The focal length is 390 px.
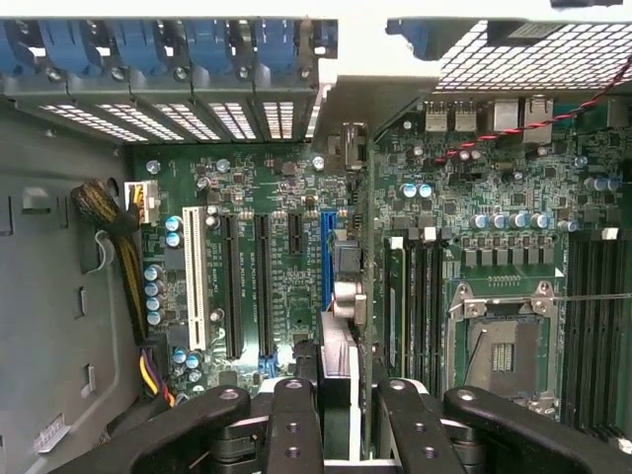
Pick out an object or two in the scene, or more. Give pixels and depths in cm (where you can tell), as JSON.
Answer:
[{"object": "gpu", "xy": [348, 297]}, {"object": "empty CPU socket", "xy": [504, 352], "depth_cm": 25.8}]

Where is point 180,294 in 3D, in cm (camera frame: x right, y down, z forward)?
(-8.4, 3.3, 24.1)

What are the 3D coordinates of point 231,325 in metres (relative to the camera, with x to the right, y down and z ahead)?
(-0.052, 0.052, 0.242)

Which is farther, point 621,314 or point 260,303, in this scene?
point 621,314

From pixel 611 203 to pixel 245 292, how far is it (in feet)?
0.811

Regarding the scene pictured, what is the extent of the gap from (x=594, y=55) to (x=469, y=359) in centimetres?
18.4

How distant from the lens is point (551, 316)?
0.845 feet

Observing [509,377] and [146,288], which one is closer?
[146,288]

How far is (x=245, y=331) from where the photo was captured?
0.245 metres

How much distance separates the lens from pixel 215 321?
0.778 ft

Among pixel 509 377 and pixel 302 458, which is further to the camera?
pixel 509 377

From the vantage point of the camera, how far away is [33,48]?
0.391 feet

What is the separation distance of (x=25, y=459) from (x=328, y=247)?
0.545 feet

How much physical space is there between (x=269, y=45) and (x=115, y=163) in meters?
0.142

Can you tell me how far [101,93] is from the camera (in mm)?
127

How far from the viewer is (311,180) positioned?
9.48 inches

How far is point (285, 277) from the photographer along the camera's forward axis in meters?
0.245

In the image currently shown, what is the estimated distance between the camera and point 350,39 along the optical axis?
86mm
